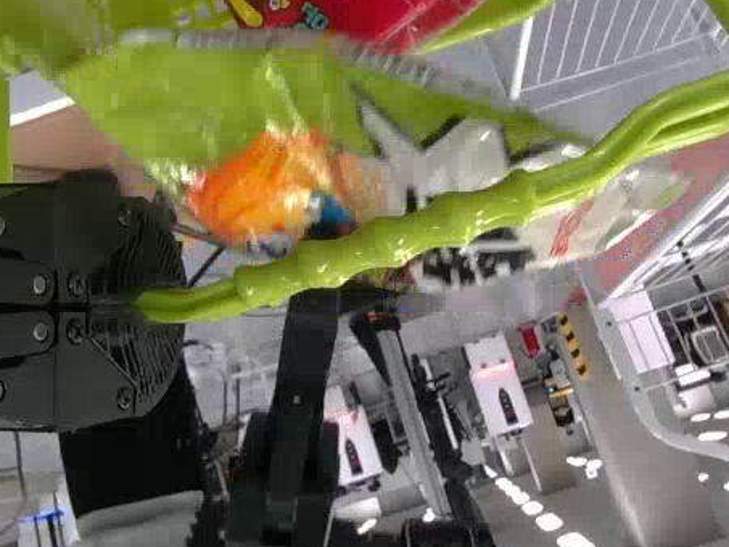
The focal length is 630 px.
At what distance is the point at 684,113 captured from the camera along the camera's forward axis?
0.160m

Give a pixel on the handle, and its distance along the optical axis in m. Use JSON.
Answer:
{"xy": [417, 227], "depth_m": 0.162}

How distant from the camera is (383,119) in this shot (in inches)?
6.75

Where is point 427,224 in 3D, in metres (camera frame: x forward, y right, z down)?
(0.162, 0.016, -0.012)

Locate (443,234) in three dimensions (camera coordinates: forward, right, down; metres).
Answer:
(0.162, 0.020, -0.010)

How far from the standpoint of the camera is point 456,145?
17.8cm

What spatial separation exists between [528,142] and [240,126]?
0.266ft

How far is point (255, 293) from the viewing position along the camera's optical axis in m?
0.173

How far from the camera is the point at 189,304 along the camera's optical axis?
18.6 cm

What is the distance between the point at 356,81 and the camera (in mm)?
166

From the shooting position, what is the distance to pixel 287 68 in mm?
159

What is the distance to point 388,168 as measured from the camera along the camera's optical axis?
0.569 feet
